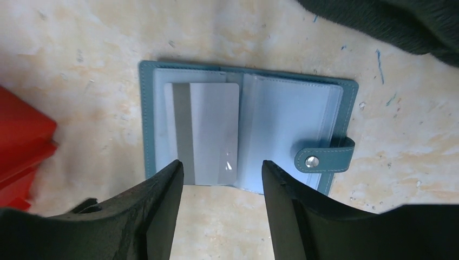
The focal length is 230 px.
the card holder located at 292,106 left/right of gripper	right
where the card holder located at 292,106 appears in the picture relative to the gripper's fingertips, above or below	above
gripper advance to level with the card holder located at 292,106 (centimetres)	4
